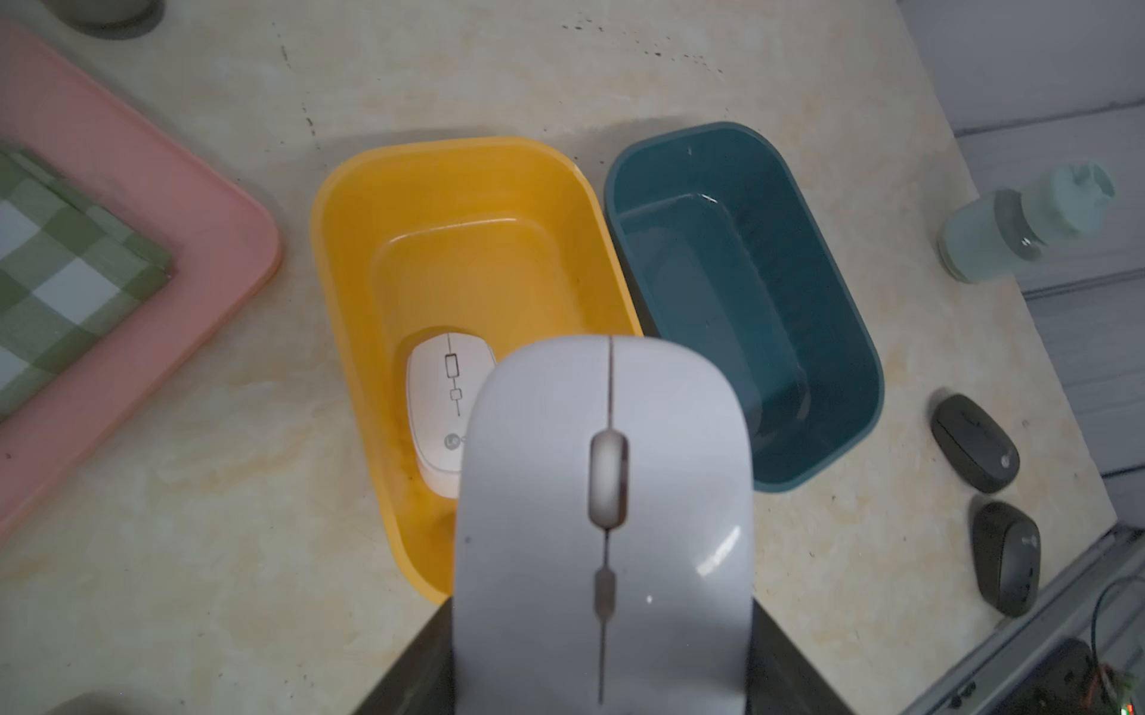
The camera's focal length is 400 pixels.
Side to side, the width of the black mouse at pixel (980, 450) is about 0.057 m.
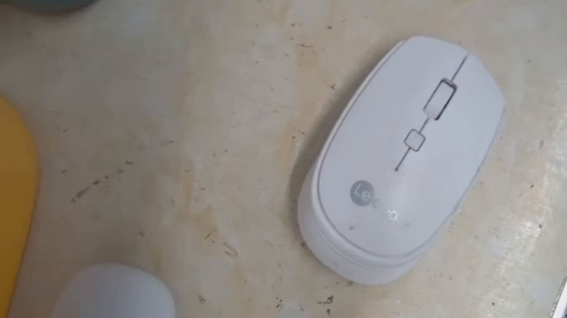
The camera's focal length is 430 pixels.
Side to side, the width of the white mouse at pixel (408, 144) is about 0.056 m.
